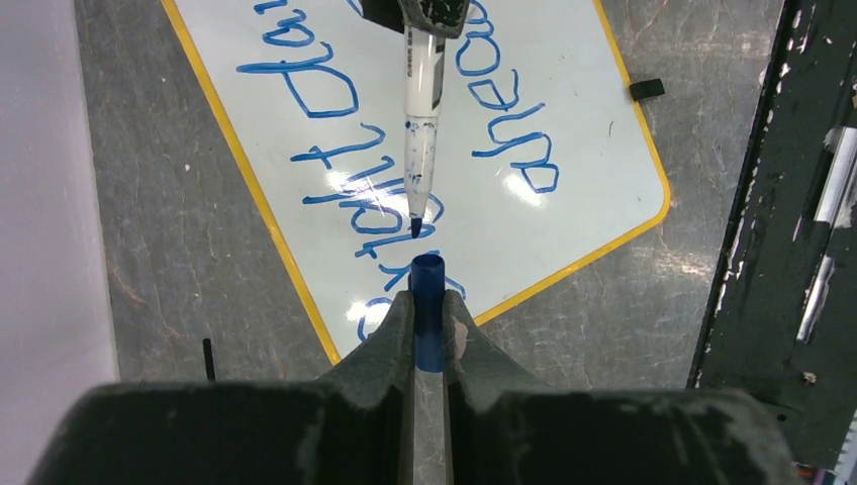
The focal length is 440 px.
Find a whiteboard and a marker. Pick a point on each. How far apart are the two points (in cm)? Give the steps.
Whiteboard: pixel (552, 189), depth ≈ 30.1 cm
Marker: pixel (423, 44), depth ≈ 10.1 cm
Difference in the image plane ≈ 8.4 cm
Depth difference = 30.1 − 10.1 = 20.0 cm
Total distance = √(difference in the image plane² + depth difference²) = √(8.4² + 20.0²) = 21.7 cm
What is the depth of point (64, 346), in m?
0.57
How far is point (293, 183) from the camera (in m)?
0.24
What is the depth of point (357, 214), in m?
0.26
